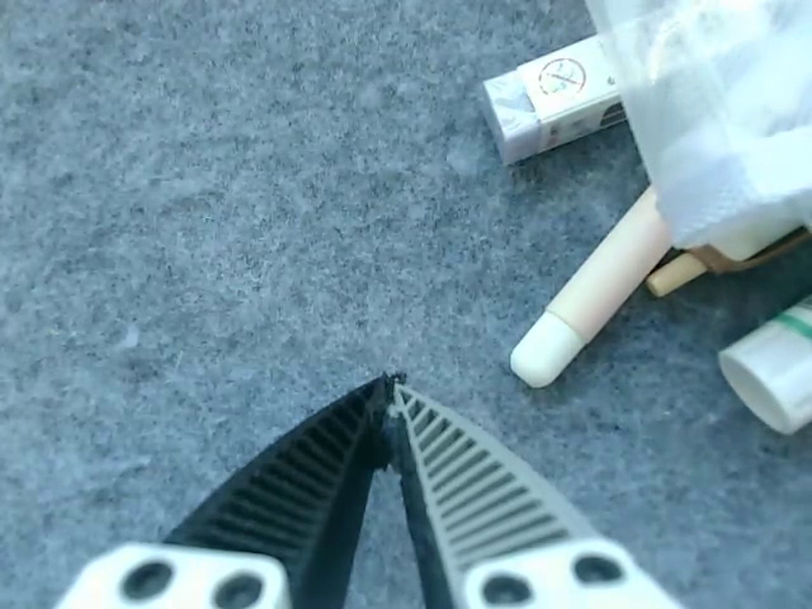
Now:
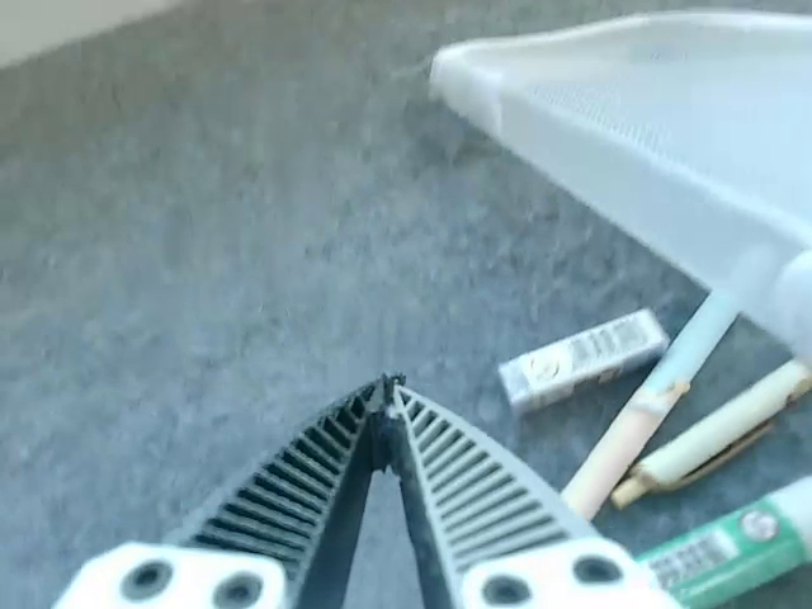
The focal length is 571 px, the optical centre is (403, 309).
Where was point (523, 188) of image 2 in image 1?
out of view
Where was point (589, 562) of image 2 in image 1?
on the gripper
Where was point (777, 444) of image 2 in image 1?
out of view
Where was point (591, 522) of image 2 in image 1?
[613, 318]
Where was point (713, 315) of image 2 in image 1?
out of view
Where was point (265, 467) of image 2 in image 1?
on the gripper
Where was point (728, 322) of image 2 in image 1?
out of view
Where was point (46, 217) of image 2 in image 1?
out of view
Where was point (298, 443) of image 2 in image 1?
on the gripper
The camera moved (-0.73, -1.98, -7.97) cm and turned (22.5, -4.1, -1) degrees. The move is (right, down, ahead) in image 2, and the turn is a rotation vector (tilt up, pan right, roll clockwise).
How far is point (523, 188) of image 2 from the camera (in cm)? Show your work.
In image 1: out of view, so can't triangulate
Depth ≈ 28.7 cm
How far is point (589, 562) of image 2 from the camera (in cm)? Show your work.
In image 1: it moves with the camera, so can't triangulate
Depth ≈ 7.4 cm
